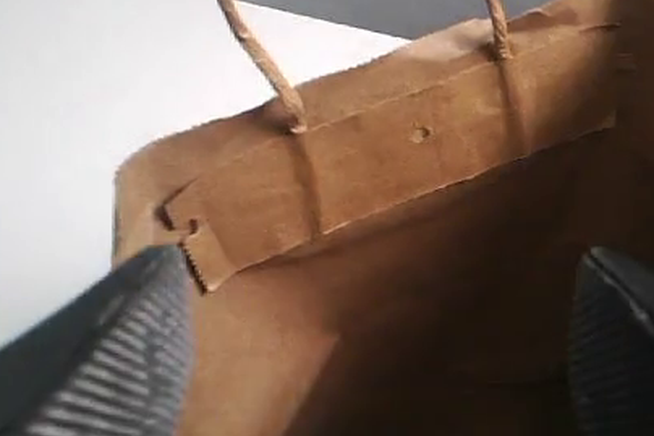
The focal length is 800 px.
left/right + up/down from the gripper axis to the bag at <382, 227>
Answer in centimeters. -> Right 0.5 cm and down 5.9 cm.
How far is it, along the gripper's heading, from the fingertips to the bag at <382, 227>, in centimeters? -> About 14.7 cm.
